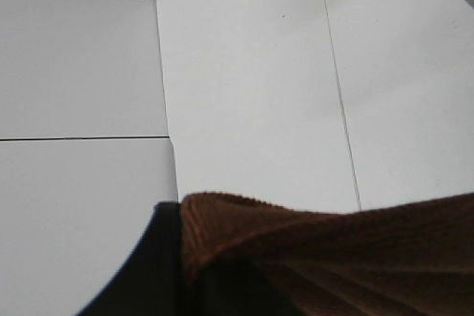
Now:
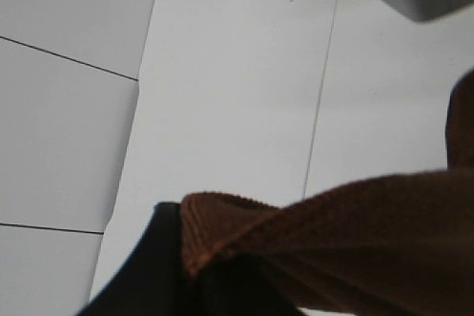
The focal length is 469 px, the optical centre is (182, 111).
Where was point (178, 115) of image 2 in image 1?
[217, 156]
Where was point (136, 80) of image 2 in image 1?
[168, 137]
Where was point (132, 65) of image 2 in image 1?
[159, 124]
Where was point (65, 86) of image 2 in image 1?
[104, 164]
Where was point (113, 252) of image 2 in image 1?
hidden
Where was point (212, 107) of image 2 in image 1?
[245, 139]
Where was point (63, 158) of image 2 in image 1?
[123, 232]
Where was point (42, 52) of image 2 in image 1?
[74, 140]
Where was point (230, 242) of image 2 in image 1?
on the gripper
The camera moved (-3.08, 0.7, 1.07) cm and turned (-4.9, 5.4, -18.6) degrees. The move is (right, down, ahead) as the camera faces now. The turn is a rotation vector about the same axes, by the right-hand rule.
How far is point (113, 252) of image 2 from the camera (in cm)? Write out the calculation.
Match in image 1: hidden, so can't triangulate
Depth ≈ 108.0 cm
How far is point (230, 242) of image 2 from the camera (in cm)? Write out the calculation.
Match in image 1: it moves with the camera, so can't triangulate
Depth ≈ 8.8 cm
